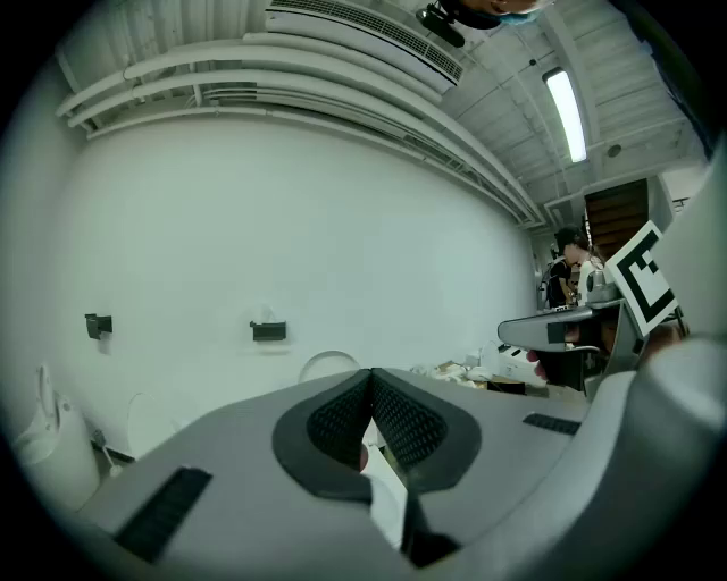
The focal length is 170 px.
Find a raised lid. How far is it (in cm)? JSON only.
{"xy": [331, 364], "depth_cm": 75.9}
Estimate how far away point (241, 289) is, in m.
0.742
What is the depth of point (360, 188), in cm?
106.1
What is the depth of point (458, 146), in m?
1.154
